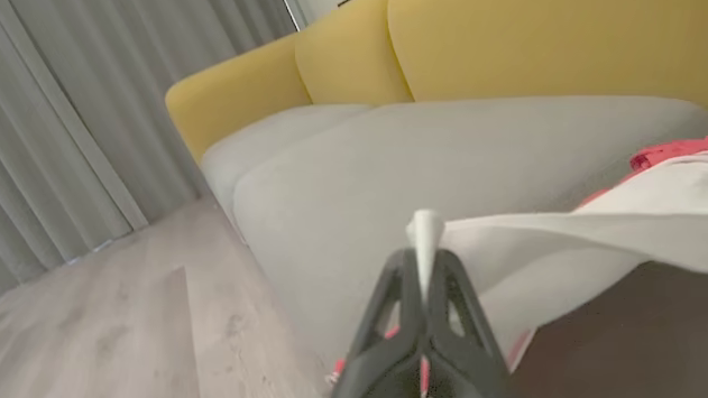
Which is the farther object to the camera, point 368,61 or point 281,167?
point 368,61

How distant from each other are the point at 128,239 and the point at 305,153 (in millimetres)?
2240

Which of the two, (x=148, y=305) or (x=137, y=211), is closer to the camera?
(x=148, y=305)

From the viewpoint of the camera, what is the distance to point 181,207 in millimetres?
3466

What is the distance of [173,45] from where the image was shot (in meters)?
3.360

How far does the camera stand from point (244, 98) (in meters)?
2.681

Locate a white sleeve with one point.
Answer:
[656,227]

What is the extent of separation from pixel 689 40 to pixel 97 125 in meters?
3.216

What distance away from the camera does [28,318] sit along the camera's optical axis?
248.0cm

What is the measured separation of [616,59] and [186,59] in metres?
2.975

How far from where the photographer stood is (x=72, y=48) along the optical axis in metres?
3.211

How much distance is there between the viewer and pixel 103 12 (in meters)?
3.236

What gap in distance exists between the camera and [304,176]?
1067mm

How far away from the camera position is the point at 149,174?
340.1 cm

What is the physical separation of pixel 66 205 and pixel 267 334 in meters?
2.380

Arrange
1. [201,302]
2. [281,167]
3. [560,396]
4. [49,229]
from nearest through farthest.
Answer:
[560,396] → [281,167] → [201,302] → [49,229]

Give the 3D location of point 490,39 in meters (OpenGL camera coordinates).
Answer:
(0.284, 0.332, -1.126)

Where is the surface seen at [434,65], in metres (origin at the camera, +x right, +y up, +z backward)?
(0.209, 0.343, -1.410)
